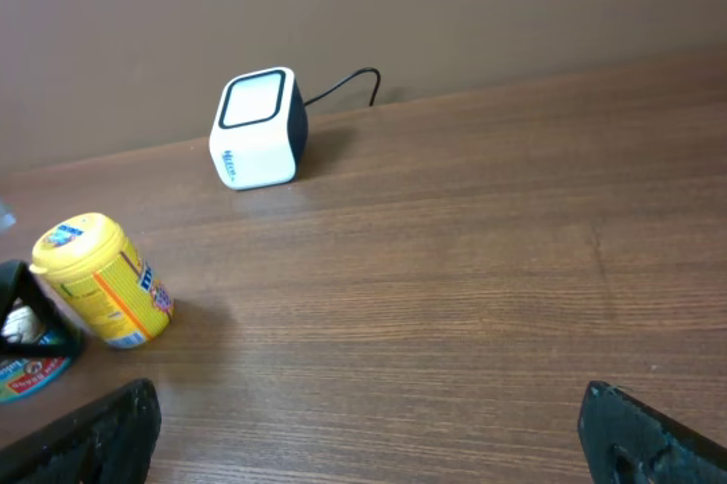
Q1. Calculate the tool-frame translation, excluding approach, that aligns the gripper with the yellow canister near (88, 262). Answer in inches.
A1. Left by 7.2 in and down by 2.3 in

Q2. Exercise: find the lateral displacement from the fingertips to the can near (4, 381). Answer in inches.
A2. Left by 10.1 in

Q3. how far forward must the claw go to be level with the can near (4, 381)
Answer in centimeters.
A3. 16.1 cm

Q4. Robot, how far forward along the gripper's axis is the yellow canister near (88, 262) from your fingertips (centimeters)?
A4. 17.4 cm

